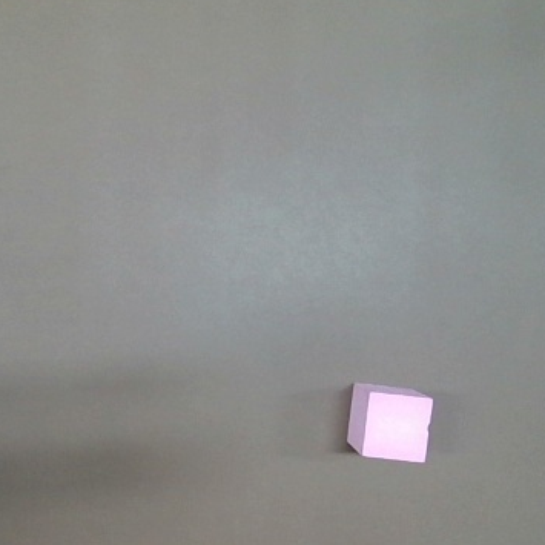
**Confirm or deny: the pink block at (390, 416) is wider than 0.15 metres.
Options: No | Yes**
No

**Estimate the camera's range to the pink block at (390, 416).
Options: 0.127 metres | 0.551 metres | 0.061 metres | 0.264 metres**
0.551 metres

